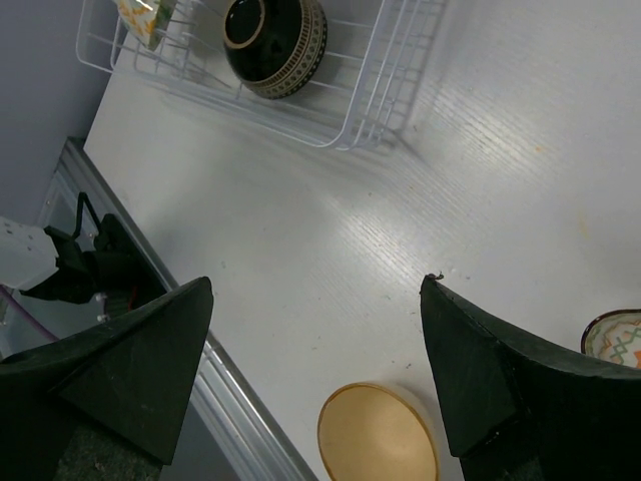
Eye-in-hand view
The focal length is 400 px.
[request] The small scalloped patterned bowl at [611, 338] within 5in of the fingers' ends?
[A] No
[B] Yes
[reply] [A] No
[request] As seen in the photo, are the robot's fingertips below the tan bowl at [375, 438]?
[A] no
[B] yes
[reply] [A] no
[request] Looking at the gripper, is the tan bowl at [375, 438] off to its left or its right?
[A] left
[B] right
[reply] [B] right
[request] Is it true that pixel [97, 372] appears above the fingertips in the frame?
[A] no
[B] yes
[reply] [A] no
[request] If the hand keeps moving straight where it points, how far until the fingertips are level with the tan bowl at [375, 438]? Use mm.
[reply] 14mm.
